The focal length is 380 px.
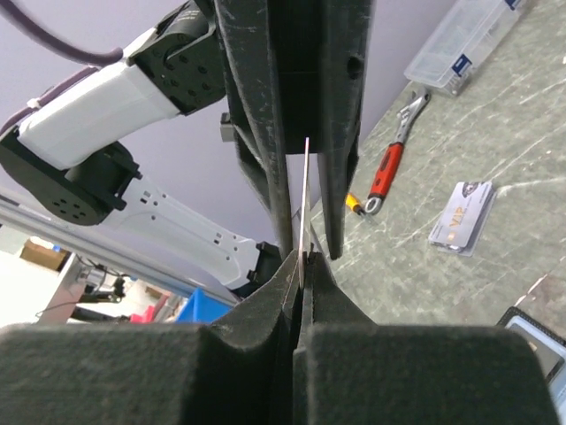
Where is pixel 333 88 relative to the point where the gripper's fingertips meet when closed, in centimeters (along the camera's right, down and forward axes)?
(1.3, -7.1, 1.5)

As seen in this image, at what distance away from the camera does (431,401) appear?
0.092 feet

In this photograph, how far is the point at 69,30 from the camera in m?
0.662

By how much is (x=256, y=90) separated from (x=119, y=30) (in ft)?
2.061

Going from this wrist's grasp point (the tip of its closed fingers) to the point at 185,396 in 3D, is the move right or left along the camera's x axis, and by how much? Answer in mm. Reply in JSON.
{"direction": "left", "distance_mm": 18}

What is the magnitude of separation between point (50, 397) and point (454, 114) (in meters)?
0.628

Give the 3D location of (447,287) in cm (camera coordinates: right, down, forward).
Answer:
(19.0, 8.6, 42.4)

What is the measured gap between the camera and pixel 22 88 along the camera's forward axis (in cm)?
70.2

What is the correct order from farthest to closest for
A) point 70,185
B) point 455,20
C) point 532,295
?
1. point 455,20
2. point 70,185
3. point 532,295

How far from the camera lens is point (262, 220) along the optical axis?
0.882 m

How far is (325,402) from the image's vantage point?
29 mm

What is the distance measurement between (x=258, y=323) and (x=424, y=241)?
0.456m

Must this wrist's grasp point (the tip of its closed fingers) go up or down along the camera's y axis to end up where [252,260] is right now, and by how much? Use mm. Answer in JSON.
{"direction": "down", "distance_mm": 50}

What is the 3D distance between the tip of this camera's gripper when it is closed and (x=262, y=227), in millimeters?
744

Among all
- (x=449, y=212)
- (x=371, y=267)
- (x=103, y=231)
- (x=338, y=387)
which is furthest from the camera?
(x=103, y=231)

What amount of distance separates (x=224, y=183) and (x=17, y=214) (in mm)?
394

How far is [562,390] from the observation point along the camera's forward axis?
27.0cm

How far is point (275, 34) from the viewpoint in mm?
177

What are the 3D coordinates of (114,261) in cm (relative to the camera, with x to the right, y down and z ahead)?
(-34.7, 10.2, 83.2)

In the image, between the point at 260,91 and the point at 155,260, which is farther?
the point at 155,260

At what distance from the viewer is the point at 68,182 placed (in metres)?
0.418

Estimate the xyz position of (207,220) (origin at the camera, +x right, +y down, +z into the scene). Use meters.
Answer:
(-0.100, 0.011, 0.531)

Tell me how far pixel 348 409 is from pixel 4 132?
18.15 inches

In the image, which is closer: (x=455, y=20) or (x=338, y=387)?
(x=338, y=387)

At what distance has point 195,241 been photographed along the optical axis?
1.689 feet

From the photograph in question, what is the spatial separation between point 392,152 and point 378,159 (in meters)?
0.056

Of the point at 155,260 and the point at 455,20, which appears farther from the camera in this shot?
the point at 155,260
